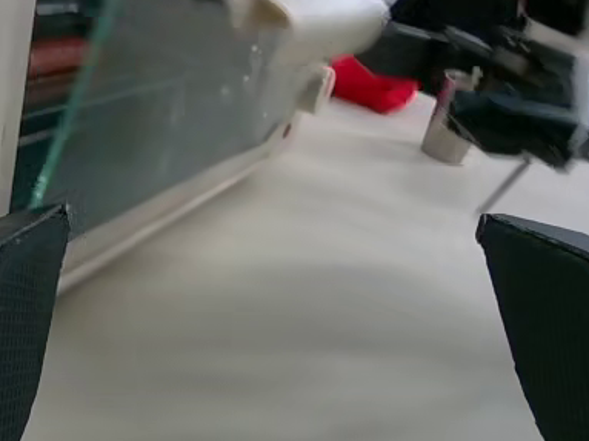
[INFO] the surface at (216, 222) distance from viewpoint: 36.8 cm.
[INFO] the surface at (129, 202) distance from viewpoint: 27.8 cm.
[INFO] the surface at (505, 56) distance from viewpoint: 31.6 cm.
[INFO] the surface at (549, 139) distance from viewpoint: 29.4 cm.
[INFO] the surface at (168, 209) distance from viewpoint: 31.5 cm.
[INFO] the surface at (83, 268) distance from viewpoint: 26.2 cm.
